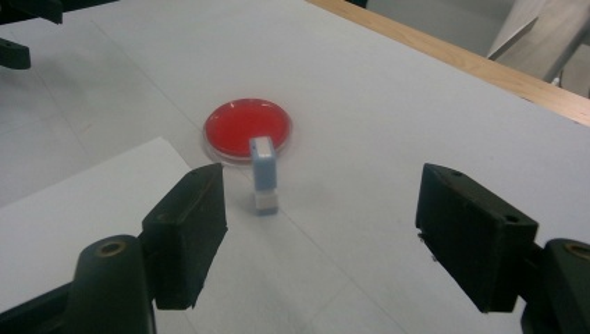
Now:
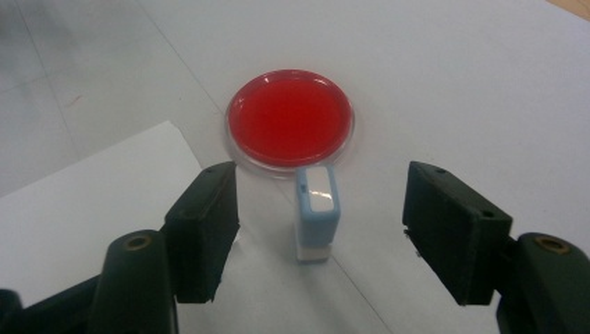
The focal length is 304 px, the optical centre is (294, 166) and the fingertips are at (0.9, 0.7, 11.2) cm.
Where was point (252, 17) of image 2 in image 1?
[219, 66]
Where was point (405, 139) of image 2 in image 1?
[331, 140]
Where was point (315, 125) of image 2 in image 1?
[265, 132]
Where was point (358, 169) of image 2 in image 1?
[297, 158]
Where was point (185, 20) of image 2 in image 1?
[168, 70]
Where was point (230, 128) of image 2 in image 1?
[207, 138]
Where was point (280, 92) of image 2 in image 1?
[241, 113]
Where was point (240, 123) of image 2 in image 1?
[214, 133]
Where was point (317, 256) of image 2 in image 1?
[269, 205]
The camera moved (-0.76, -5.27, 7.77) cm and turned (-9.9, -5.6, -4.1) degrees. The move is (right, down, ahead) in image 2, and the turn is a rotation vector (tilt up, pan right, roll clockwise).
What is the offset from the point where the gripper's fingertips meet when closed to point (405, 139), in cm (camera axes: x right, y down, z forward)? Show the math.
In image 1: (331, 140)
Lens distortion: small
With the camera's turn undone = (331, 140) rotated by (9.9, 5.6, 4.1) degrees = (367, 89)
Disparity in y = 89 - 139 = -50 px
Pixels from centre = 89 - 166 = -77 px
Depth = (focal length × move down - pixels from centre × move ahead) / disparity = (304 × (-5.27) - (-77) × 7.77) / (-50) = (-1602.08 - (-598.29)) / (-50) = -1003.79 / (-50) = 20.1 cm
Right of the camera = (x - centre x) × depth / focal length = (405 - 294) × 20.1 / 304 = 7.3 cm
Down from the camera = (y - centre y) × depth / focal length = (139 - 166) × 20.1 / 304 = -1.8 cm
From the fingertips = (right, down, depth) - fingertips = (7.3, -1.8, 20.1) - (0.9, 0.7, 11.2) = (6.4, -2.5, 8.9) cm
Is that point where the fingertips would close? no
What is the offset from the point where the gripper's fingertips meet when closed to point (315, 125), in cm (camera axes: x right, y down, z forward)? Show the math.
In image 1: (265, 132)
Lens distortion: small
With the camera's turn undone = (265, 132) rotated by (9.9, 5.6, 4.1) degrees = (299, 76)
Disparity in y = 76 - 125 = -49 px
Pixels from centre = 76 - 166 = -90 px
Depth = (focal length × move down - pixels from centre × move ahead) / disparity = (304 × (-5.27) - (-90) × 7.77) / (-49) = (-1602.08 - (-699.3)) / (-49) = -902.78 / (-49) = 18.4 cm
Right of the camera = (x - centre x) × depth / focal length = (315 - 294) × 18.4 / 304 = 1.3 cm
Down from the camera = (y - centre y) × depth / focal length = (125 - 166) × 18.4 / 304 = -2.5 cm
From the fingertips = (right, down, depth) - fingertips = (1.3, -2.5, 18.4) - (0.9, 0.7, 11.2) = (0.4, -3.2, 7.2) cm
Is that point where the fingertips would close? no
